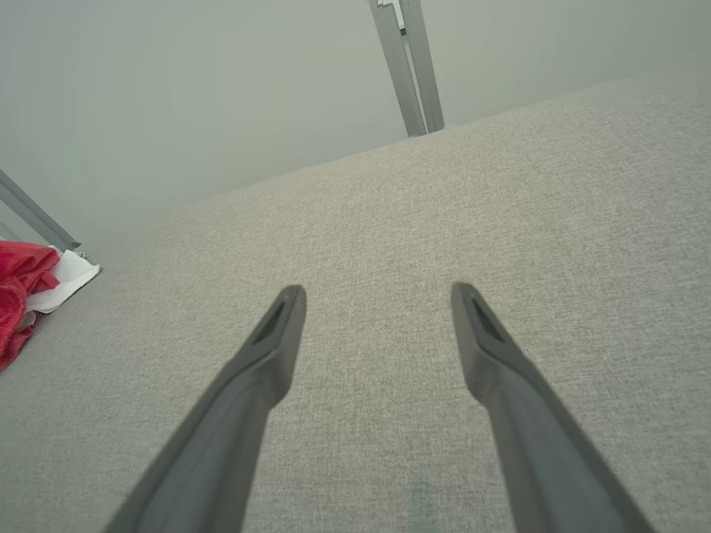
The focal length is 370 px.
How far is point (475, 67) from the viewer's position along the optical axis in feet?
2.090

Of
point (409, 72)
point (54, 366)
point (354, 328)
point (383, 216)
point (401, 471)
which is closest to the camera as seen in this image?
point (401, 471)

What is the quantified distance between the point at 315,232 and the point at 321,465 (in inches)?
7.88

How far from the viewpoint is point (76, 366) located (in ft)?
1.071

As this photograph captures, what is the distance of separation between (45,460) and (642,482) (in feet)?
1.227

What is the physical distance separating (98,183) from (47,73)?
255 millimetres

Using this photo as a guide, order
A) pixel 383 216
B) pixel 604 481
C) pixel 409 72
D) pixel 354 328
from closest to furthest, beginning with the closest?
pixel 604 481 → pixel 354 328 → pixel 383 216 → pixel 409 72

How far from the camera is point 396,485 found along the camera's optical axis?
0.566 feet

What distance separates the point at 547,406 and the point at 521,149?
1.005ft

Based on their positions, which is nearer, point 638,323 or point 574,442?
point 574,442

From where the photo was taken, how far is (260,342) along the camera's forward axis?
3.38 inches

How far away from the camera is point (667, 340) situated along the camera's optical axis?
16.9 centimetres

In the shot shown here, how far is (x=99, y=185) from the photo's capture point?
892 mm

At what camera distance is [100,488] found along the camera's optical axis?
234mm

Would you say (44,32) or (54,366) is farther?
(44,32)

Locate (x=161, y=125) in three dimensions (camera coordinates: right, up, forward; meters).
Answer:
(-0.407, 0.297, 0.770)

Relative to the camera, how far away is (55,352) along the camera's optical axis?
1.180 feet

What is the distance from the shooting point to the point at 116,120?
771 mm

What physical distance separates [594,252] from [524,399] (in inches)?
7.32

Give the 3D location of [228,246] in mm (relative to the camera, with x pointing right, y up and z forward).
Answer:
(-130, 21, 379)

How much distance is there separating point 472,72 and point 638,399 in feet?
2.098

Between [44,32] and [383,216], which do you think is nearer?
[383,216]

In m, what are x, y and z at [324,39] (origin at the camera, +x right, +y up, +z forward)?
(-0.054, 0.398, 0.633)
